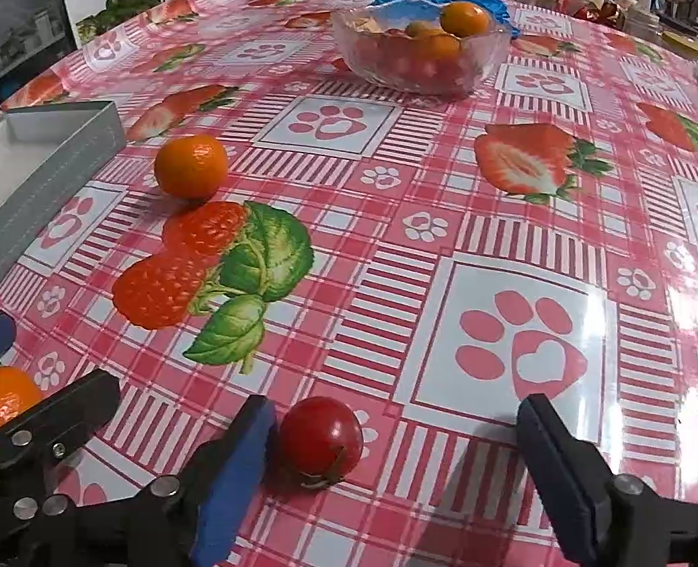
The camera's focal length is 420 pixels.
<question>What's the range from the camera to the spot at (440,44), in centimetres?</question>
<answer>About 20.9 cm.</answer>
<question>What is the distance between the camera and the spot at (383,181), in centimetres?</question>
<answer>About 19.8 cm.</answer>
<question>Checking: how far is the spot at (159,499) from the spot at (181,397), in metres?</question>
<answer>About 0.067 m.</answer>
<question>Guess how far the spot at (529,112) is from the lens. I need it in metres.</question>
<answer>About 0.240 m.</answer>
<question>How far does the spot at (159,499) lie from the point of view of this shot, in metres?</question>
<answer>About 0.069 m.</answer>
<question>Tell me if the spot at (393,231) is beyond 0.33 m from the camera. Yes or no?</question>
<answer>No.</answer>
